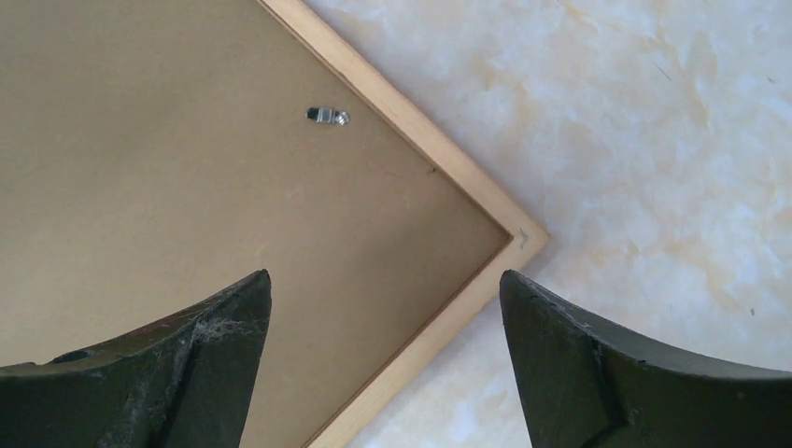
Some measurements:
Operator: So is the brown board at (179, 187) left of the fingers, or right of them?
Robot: left
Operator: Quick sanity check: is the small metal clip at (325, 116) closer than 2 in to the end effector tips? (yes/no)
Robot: no
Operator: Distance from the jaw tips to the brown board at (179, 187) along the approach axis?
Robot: 3.5 in
